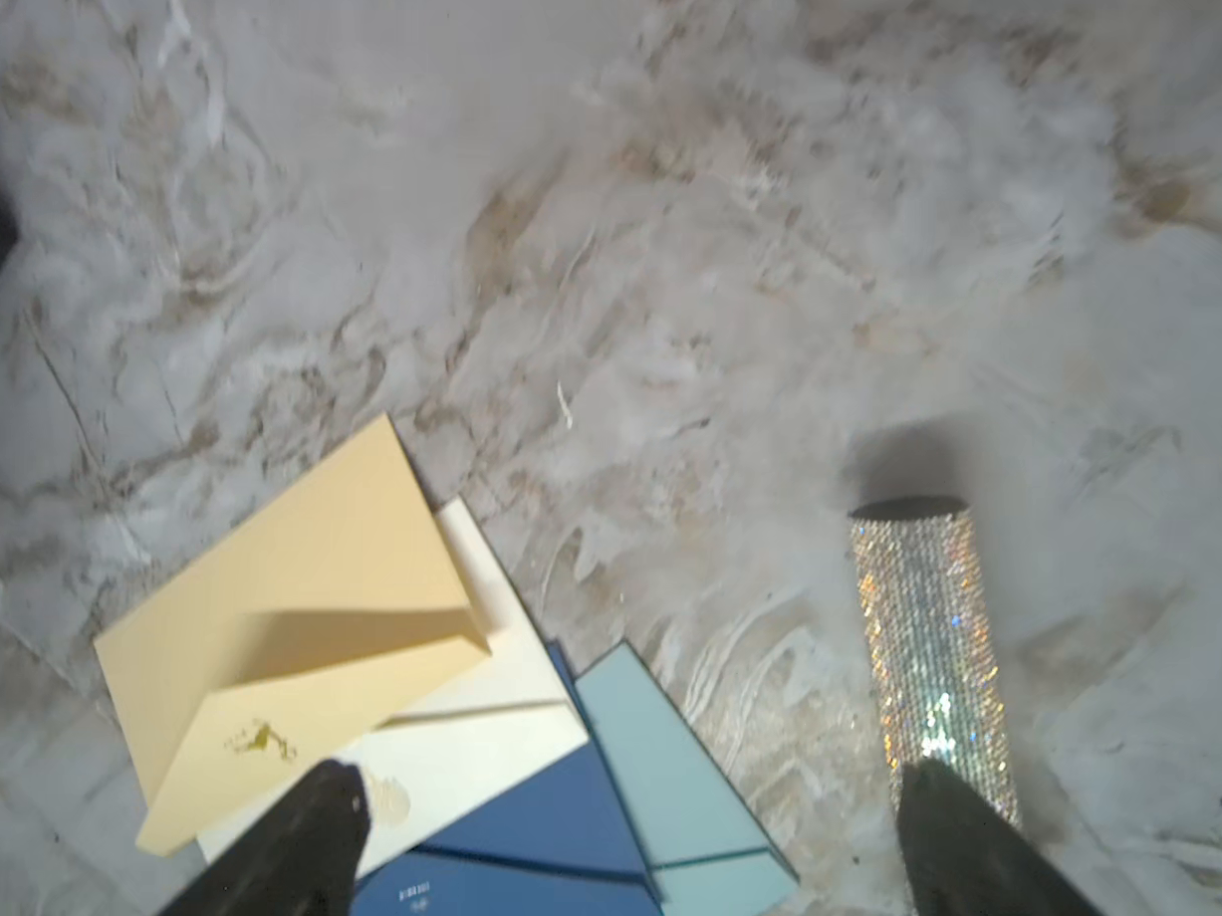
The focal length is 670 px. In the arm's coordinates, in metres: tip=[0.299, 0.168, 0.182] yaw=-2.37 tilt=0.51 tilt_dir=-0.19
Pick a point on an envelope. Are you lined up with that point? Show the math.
Envelope: pixel (314, 625)
Going straight down, the gripper lands at: (772, 531)
Gap right in the image ~ -0.209 m
Gap up in the image ~ -0.055 m
Image right, in the arm's axes = (cos(yaw), sin(yaw)) = (cos(-2.37), sin(-2.37)) = (-0.717, -0.697)
Image up, in the arm's axes = (-sin(yaw), cos(yaw)) = (0.697, -0.717)
Move = gap right * image right + gap up * image up = -0.209 * (-0.717, -0.697) + (-0.055) * (0.697, -0.717) = (0.112, 0.185) m
New position = tip + move = (0.299, 0.168) + (0.112, 0.185) = (0.411, 0.353) m
Distance to move = sqrt(0.112**2 + 0.185**2) = 0.216 m
Lined up (within 0.02 m)? 0.216 >= 0.02, so no
